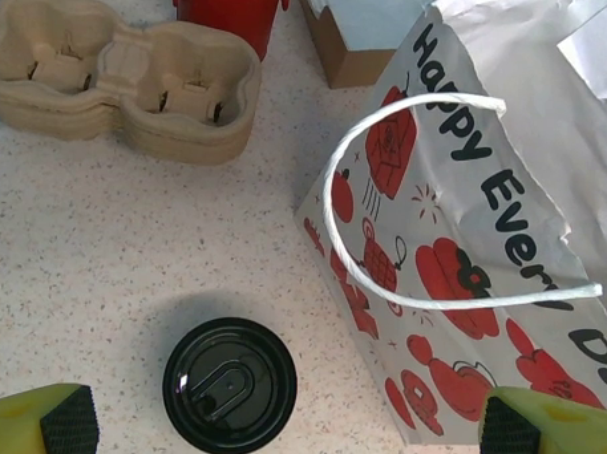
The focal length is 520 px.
Estimate how much forward motion is left before the fingertips draw level with the cardboard cup carrier @ (112, 69).
A. 8.0 inches
B. 13.0 inches
C. 3.1 inches
D. 5.0 inches
B.
What's the fingertip-to-target distance if the target is the loose black lid @ (231, 386)?
A. 5.1 inches
B. 11.0 inches
C. 23.5 inches
B.
In which direction and by how much should the end effector translate sideways to align with the bag @ (517, 210)?
A. right by 3.7 inches
B. left by 3.7 inches
A.
If I wanted my jaws lined up with the cardboard cup carrier @ (112, 69), how far would I slide sideways?
A. left by 5.2 inches
B. right by 5.2 inches
A.
The bag @ (517, 210): how far in front of the fingers, along the direction the hand points?
A. 4.9 inches
B. 2.8 inches
A.
